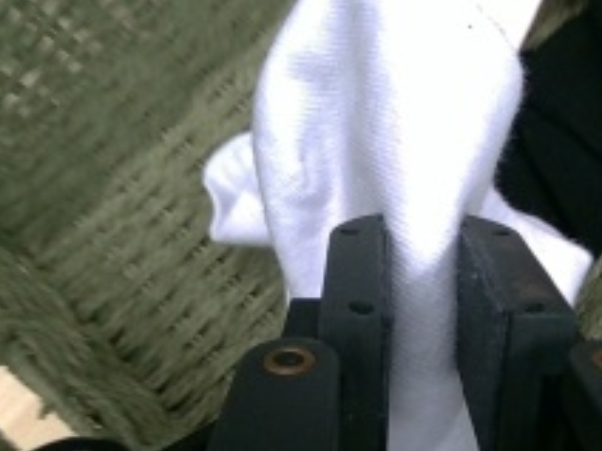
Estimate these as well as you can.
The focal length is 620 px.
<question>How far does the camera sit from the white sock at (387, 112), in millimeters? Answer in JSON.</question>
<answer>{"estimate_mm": 125}</answer>
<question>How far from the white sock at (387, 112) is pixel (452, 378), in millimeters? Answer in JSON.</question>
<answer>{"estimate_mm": 55}</answer>
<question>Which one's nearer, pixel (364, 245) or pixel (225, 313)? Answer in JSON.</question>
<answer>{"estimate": "pixel (364, 245)"}</answer>
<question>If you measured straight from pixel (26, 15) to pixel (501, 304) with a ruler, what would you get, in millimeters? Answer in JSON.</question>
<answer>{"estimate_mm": 207}</answer>
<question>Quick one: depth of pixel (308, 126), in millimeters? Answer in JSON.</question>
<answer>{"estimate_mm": 144}</answer>
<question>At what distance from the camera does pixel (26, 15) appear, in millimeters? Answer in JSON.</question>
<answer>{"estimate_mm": 229}</answer>
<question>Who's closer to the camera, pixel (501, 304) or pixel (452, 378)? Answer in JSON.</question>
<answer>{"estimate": "pixel (501, 304)"}</answer>
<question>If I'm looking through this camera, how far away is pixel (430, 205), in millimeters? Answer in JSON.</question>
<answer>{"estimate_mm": 117}</answer>
